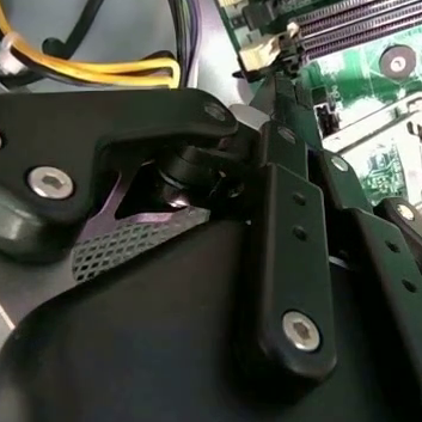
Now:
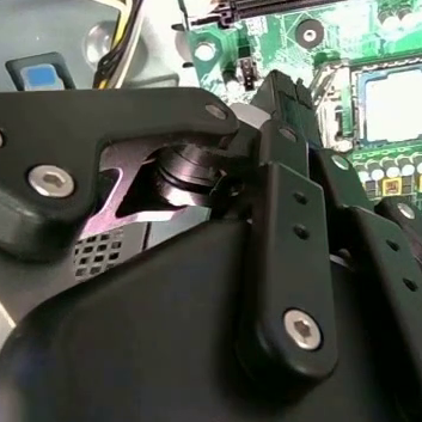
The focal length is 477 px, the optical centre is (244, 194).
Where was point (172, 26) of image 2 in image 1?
[232, 75]
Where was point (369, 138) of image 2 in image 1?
out of view
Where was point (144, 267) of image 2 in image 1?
on the gripper
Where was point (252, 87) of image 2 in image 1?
[334, 133]
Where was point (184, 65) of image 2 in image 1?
hidden
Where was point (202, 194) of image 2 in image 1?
moved
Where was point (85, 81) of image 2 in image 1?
hidden
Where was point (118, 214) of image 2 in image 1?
on the gripper
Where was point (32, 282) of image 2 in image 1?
on the gripper
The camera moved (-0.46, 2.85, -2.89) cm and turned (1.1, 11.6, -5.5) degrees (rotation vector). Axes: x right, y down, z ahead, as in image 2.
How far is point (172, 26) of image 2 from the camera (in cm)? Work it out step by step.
Same point in image 1: (232, 75)
Lens distortion: small
Without the rotation = (232, 75) rotated by (-1.1, -11.6, 5.5) degrees = (145, 77)
Shift in y = 77 - 26 = 51 px
Pixels from centre = 77 - 194 = -117 px
Depth = (focal length * move down - pixels from centre * move ahead) / shift = (477 * 2.85 - (-117) * (-2.89)) / 51 = (1359.45 - 338.13) / 51 = 1021.32 / 51 = 20.0 cm
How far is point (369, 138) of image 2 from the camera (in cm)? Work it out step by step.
Same point in image 1: out of view, so can't triangulate
Estimated depth ~ 21.9 cm
